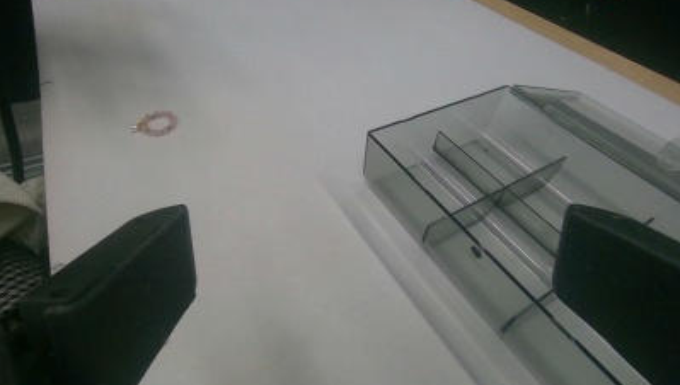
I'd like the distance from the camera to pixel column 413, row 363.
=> ~173 millimetres.
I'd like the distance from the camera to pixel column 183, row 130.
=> ~274 millimetres.
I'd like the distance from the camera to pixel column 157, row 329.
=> ~72 millimetres.
